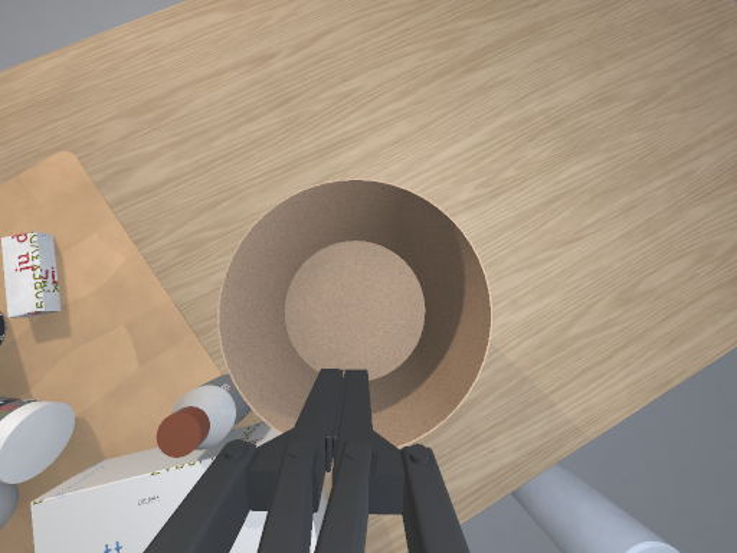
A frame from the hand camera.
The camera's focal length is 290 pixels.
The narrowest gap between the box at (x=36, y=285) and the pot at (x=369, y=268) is 224 mm.
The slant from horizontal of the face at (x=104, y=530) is 0 deg.
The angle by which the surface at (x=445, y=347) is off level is 88 deg.
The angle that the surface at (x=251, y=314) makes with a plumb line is 1 deg.
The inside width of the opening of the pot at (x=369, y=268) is 161 mm.
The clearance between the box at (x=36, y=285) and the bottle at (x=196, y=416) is 174 mm.
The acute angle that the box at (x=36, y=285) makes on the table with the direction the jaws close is 77 deg.
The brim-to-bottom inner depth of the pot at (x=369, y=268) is 141 mm.
